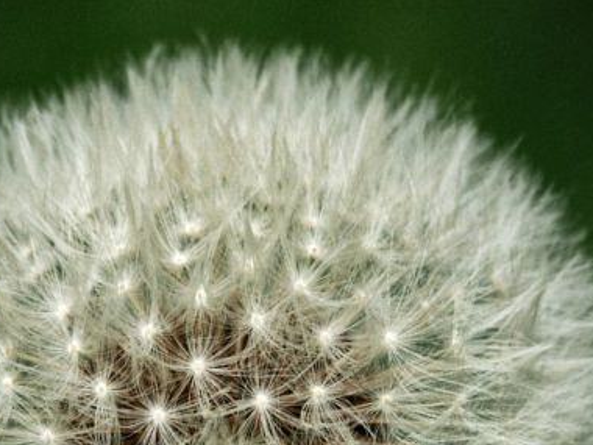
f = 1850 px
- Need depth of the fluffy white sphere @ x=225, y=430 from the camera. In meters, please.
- 0.096 m
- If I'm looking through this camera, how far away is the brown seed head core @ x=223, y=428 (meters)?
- 0.096 m
